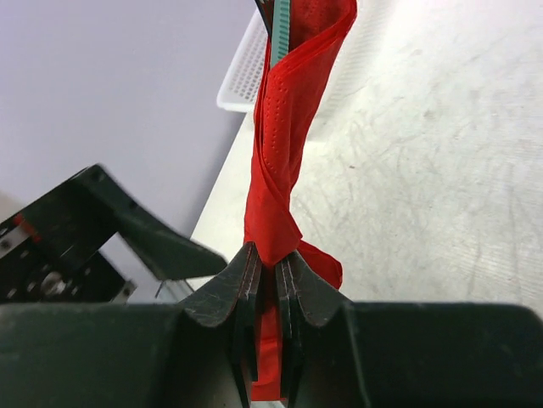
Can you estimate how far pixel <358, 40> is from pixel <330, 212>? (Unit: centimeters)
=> Roughly 33.9 centimeters
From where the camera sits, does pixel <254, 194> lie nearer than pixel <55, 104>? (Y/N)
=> Y
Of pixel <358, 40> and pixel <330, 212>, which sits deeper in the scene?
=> Pixel <358, 40>
